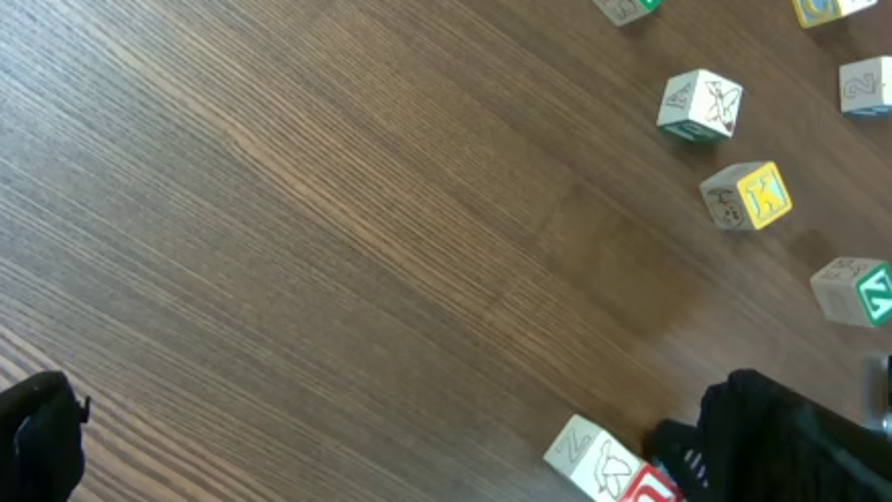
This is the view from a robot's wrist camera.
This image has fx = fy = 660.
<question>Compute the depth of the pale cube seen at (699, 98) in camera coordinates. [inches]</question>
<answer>14.1 inches</answer>
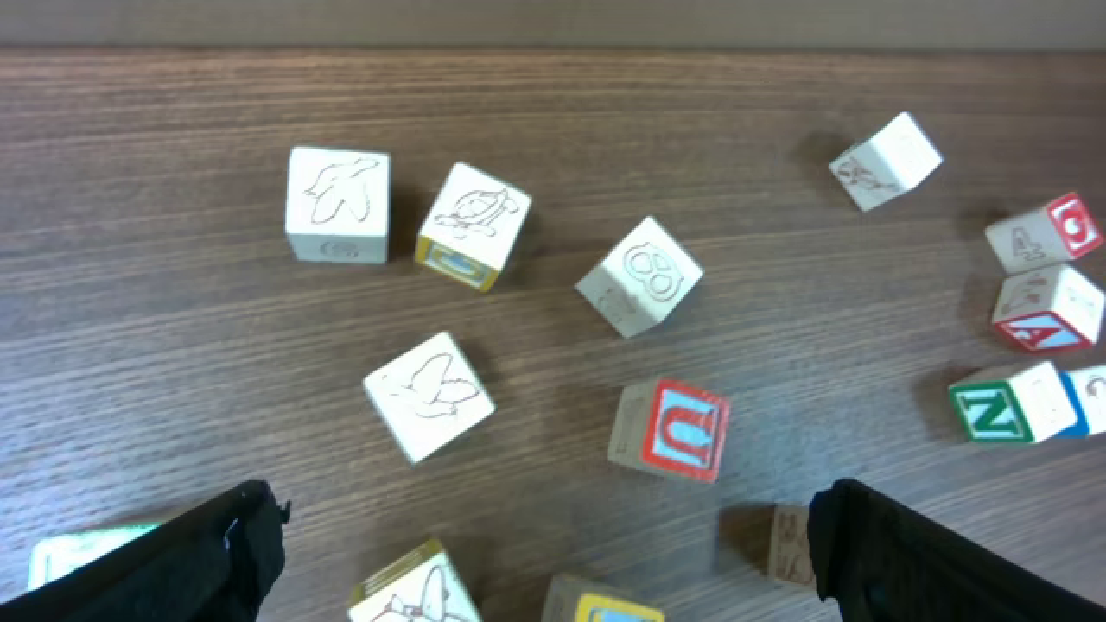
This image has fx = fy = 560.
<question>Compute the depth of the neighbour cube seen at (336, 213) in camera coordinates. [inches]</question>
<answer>7.0 inches</answer>
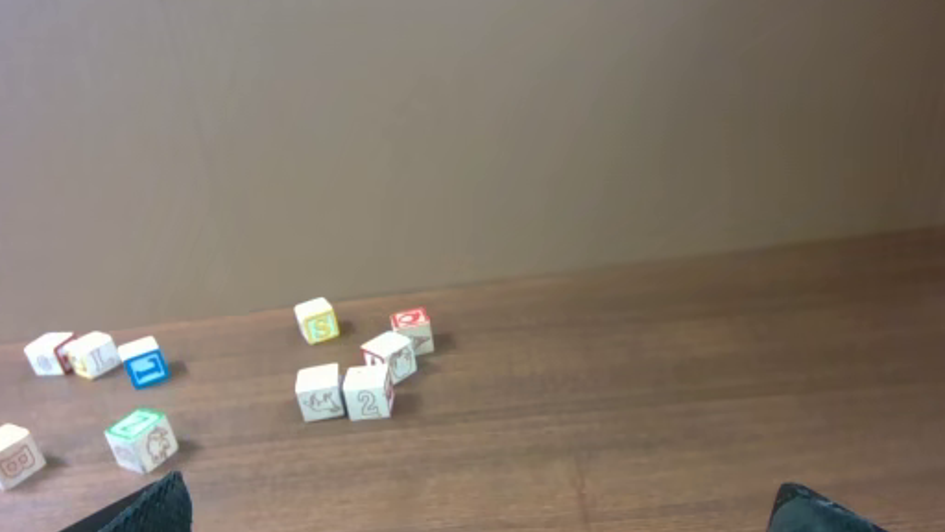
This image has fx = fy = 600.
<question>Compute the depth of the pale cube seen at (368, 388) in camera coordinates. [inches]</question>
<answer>17.0 inches</answer>
